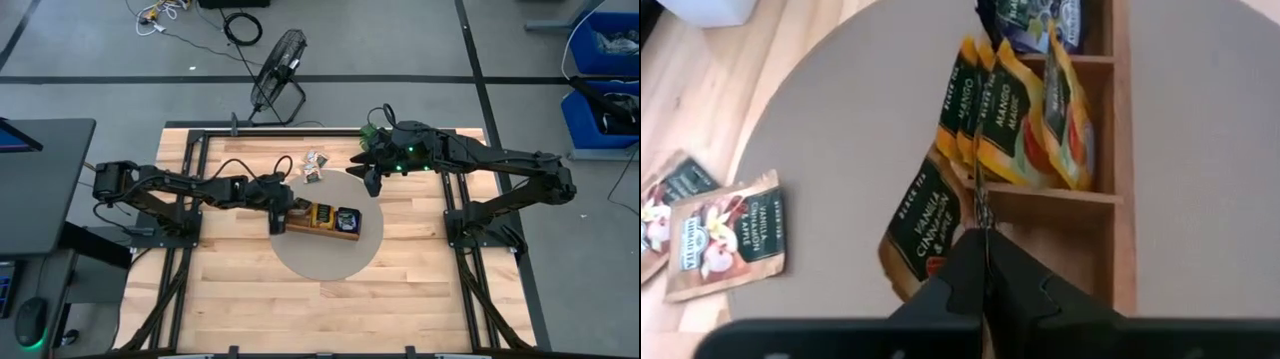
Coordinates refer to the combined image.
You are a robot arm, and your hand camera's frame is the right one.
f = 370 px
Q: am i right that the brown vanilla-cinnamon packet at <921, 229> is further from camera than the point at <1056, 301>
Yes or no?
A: yes
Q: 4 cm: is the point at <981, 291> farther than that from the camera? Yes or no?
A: yes
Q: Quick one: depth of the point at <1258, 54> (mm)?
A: It's roughly 235 mm from the lens.
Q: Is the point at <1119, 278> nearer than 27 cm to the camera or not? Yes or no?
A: yes
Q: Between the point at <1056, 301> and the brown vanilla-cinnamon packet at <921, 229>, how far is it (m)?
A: That's roughly 0.068 m.
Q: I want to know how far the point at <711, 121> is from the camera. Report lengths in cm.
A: Roughly 27.2 cm from the viewpoint.
